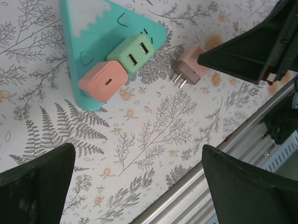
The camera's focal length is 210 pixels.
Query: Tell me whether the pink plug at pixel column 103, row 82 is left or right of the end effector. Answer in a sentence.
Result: In the photo, the pink plug at pixel column 103, row 82 is found to the left of the gripper.
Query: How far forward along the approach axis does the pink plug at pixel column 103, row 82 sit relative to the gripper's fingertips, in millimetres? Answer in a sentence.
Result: Along the gripper's pointing direction, the pink plug at pixel column 103, row 82 lies ahead of the fingertips by 79 millimetres.
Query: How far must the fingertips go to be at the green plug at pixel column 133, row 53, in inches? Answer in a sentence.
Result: From the fingertips, the distance to the green plug at pixel column 133, row 53 comes to 4 inches.
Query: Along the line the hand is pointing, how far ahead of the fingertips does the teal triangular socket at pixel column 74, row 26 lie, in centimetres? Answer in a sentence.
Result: Only counting the approach direction, the teal triangular socket at pixel column 74, row 26 is forward of the fingertip plane by 14 centimetres.
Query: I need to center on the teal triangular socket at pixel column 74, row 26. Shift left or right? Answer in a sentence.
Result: Relative to the gripper, the teal triangular socket at pixel column 74, row 26 is on the left.
